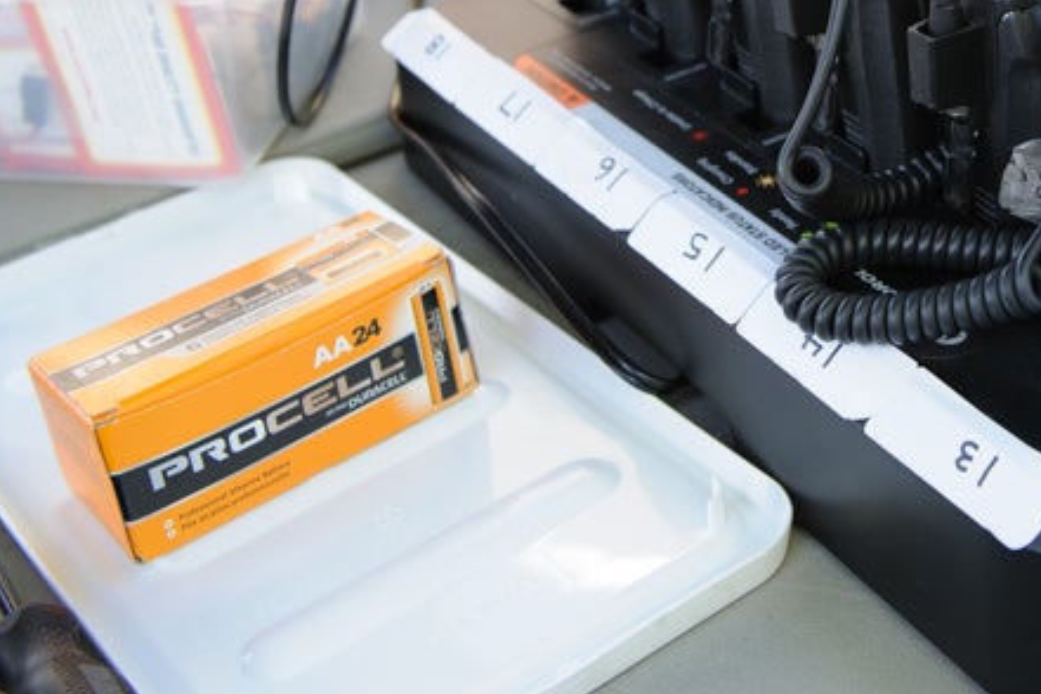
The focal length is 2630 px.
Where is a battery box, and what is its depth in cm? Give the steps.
Location: (256, 378)
Edges: (62, 468), (454, 289)
Size in the image = sqrt((454 - 62)**2 + (468 - 289)**2) = 431 px
Real size ~ 11.3 cm
Depth = focal length * real size / size in the image = 2630 * 11.3 / 431 = 69.0 cm
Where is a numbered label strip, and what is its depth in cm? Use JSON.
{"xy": [735, 277], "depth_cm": 69.8}
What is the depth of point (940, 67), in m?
0.666
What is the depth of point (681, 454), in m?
0.705
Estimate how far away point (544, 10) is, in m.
0.851
